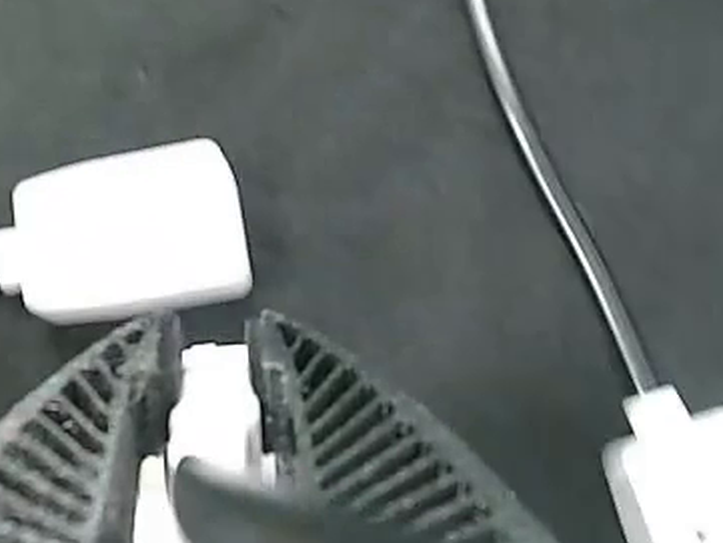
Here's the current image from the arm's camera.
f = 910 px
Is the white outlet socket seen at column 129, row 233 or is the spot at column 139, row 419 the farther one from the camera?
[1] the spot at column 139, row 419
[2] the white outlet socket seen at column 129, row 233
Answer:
[2] the white outlet socket seen at column 129, row 233
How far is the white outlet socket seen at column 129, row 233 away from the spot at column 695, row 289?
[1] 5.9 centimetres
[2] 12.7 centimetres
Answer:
[2] 12.7 centimetres
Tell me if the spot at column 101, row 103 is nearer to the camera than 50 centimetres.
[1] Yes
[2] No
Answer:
[1] Yes
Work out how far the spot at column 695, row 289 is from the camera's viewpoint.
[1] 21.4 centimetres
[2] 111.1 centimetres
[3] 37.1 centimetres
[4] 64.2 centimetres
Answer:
[1] 21.4 centimetres
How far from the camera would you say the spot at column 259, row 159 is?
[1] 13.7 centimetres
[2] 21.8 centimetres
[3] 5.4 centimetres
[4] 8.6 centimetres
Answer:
[2] 21.8 centimetres
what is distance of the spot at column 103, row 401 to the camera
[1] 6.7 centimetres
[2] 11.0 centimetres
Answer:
[2] 11.0 centimetres
